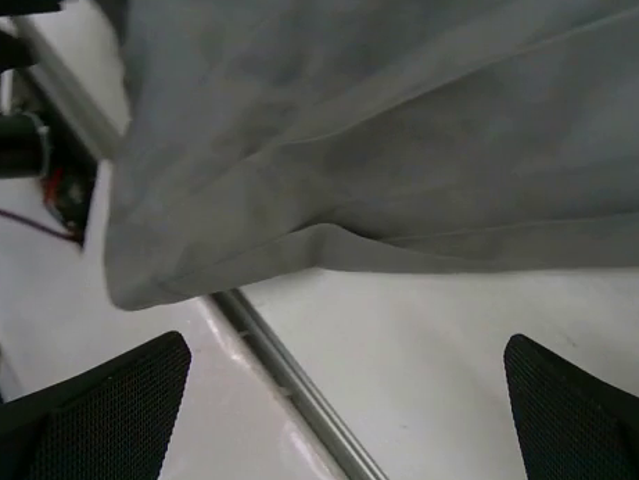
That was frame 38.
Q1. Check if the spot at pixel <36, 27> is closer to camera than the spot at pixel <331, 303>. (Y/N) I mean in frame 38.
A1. N

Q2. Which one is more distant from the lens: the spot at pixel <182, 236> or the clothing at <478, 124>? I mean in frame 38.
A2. The spot at pixel <182, 236>

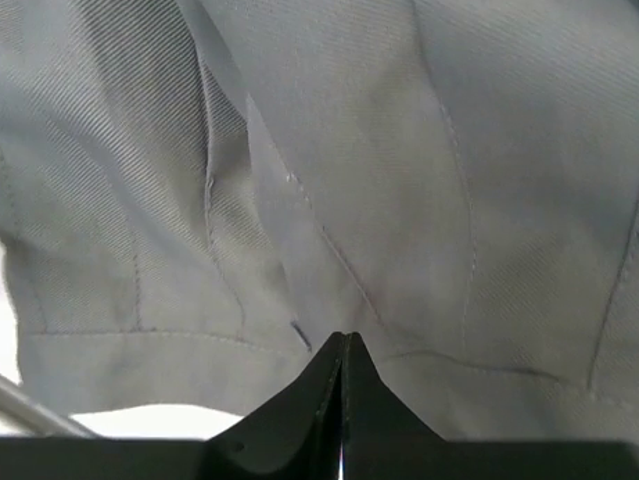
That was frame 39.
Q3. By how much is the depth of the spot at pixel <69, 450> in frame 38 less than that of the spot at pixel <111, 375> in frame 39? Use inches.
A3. 5.6 inches

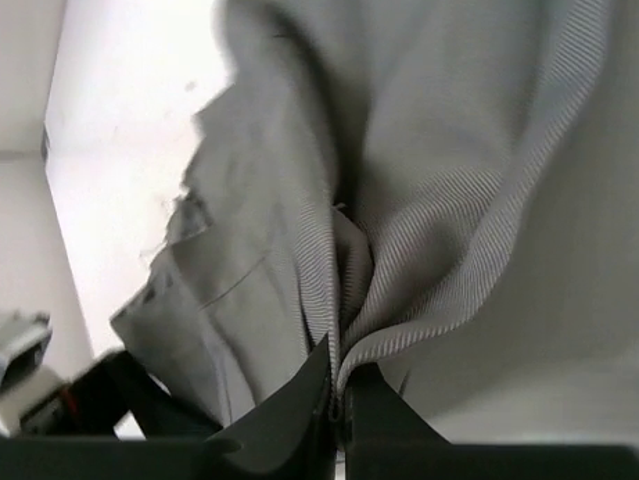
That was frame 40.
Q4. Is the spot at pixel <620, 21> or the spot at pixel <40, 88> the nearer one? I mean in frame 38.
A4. The spot at pixel <620, 21>

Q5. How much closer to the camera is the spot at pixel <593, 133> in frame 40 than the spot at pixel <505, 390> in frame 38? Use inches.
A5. 4.4 inches

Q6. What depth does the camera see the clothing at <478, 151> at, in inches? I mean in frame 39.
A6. Roughly 5.2 inches

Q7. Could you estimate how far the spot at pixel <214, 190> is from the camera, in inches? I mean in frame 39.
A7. Roughly 7.3 inches

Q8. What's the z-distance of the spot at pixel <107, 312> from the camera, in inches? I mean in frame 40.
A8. Roughly 30.0 inches

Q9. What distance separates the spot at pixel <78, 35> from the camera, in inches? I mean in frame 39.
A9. Roughly 6.5 inches

